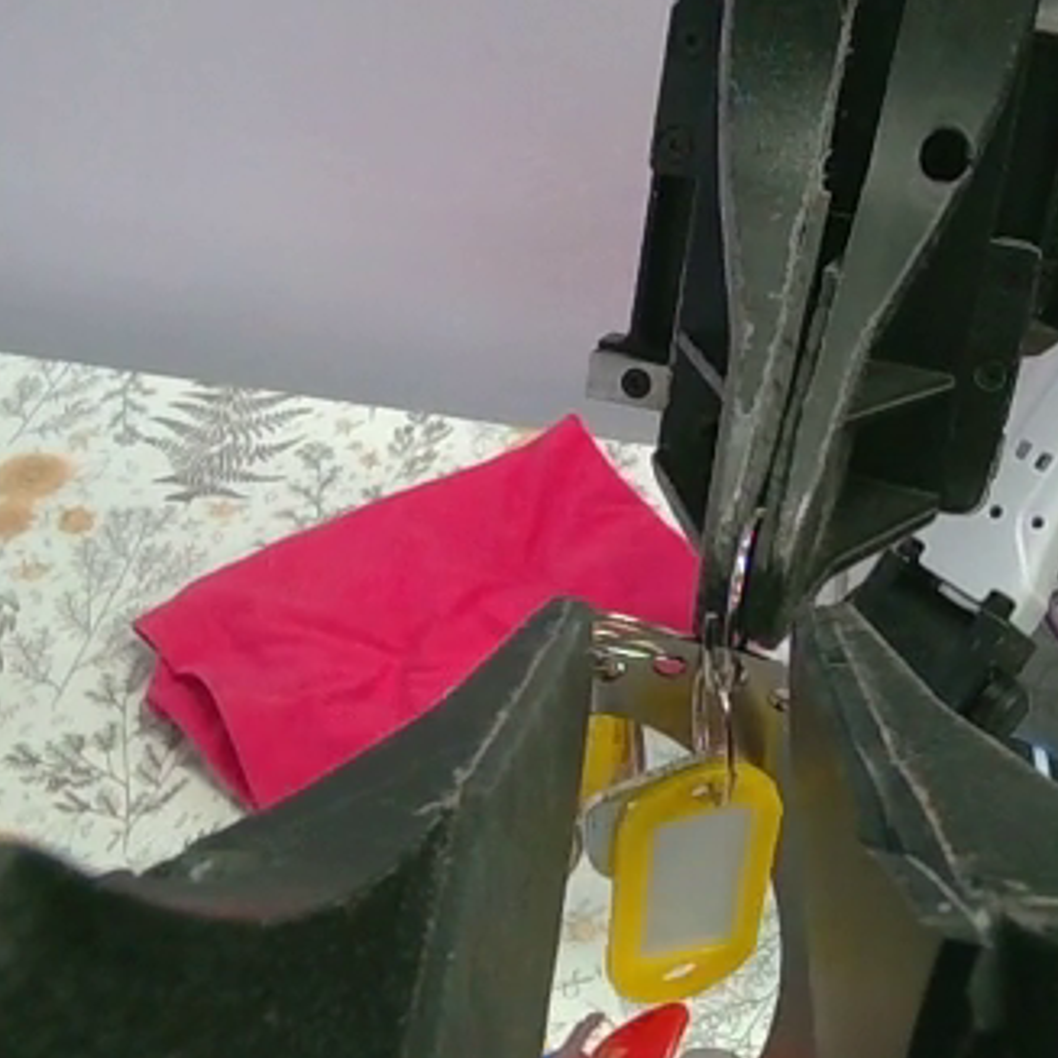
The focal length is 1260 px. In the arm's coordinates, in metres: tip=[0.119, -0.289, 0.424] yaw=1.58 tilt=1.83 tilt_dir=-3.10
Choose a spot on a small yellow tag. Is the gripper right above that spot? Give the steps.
Small yellow tag: pixel (694, 842)
Where the gripper would land: (662, 771)
Gap right in the picture ~ 0.006 m
Gap up in the picture ~ -0.003 m
Picture right, in the arm's axes = (cos(yaw), sin(yaw)) = (cos(1.58), sin(1.58)) = (-0.009, 1.000)
Picture up, in the arm's axes = (-sin(yaw), cos(yaw)) = (-1.000, -0.009)
Move = gap right * picture right + gap up * picture up = 0.006 * (-0.009, 1.000) + (-0.003) * (-1.000, -0.009) = (0.003, 0.006) m
Goal = tip + move = (0.119, -0.289) + (0.003, 0.006) = (0.122, -0.283) m
Length of the move = sqrt(0.003**2 + 0.006**2) = 0.007 m
Lined up (within 0.02 m)? 0.007 < 0.02, so yes
